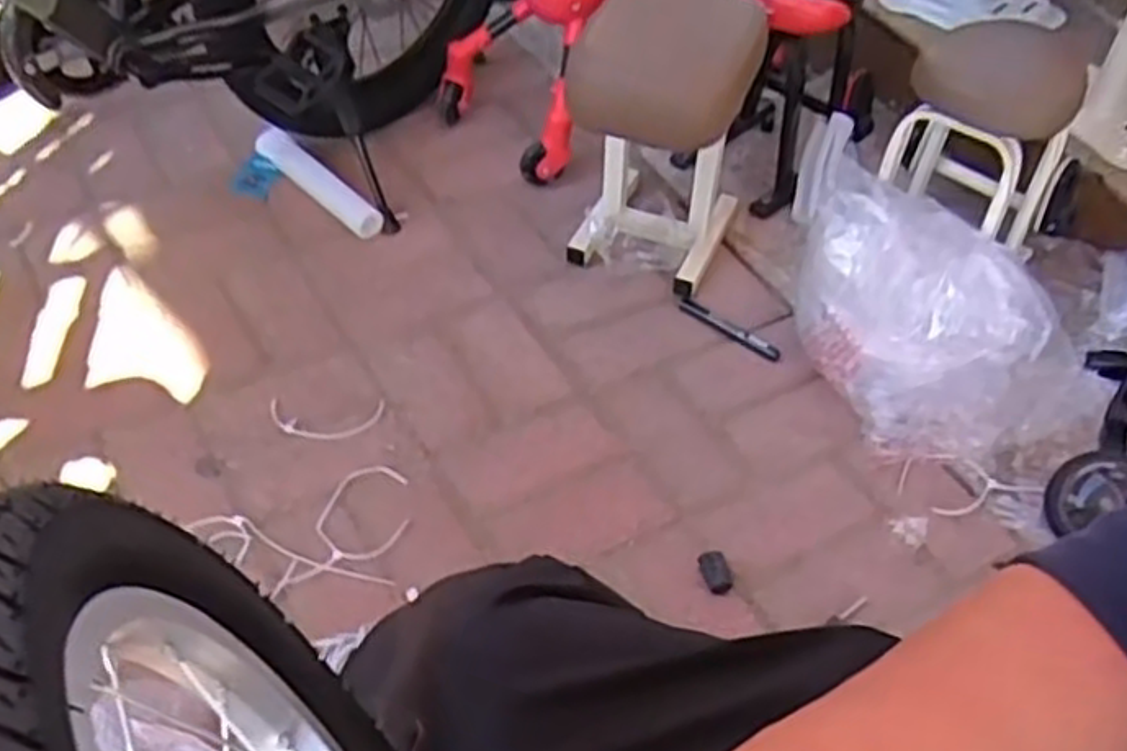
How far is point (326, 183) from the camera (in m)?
1.336
